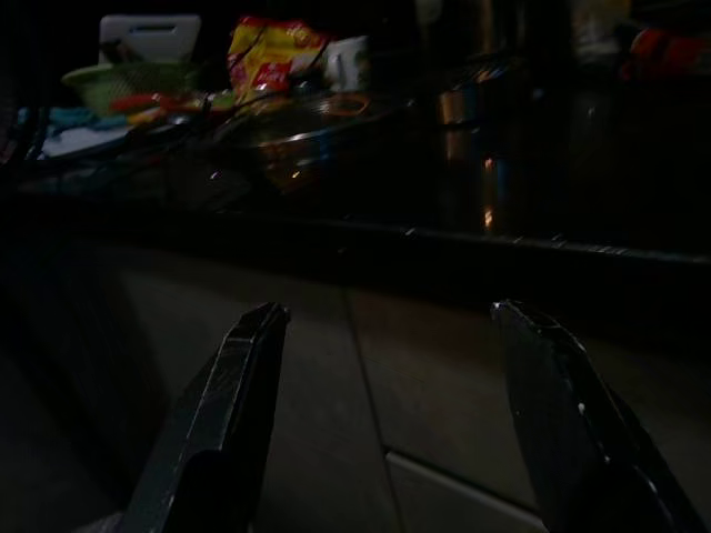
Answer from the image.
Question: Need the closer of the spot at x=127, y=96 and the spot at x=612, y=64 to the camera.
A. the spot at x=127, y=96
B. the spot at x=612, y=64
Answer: B. the spot at x=612, y=64

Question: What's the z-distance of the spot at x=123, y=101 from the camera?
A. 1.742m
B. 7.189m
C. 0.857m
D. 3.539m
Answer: C. 0.857m

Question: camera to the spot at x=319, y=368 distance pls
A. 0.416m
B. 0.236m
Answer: A. 0.416m

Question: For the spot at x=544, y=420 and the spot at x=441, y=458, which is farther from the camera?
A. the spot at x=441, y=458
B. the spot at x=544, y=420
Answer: A. the spot at x=441, y=458

